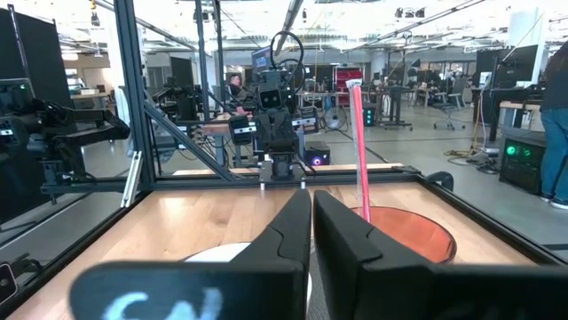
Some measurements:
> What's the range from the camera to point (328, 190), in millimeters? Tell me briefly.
In this image, the depth of point (328, 190) is roughly 762 millimeters.
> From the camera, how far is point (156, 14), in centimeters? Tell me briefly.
From the lens, point (156, 14) is about 381.4 centimeters away.
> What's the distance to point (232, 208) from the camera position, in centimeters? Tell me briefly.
Looking through the camera, point (232, 208) is about 65.9 centimeters away.
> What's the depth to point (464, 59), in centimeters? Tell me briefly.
The estimated depth of point (464, 59) from the camera is 465.7 centimeters.
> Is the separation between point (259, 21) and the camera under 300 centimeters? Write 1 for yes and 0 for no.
0
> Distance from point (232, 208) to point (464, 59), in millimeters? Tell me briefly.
The actual distance between point (464, 59) and point (232, 208) is close to 5333 millimeters.
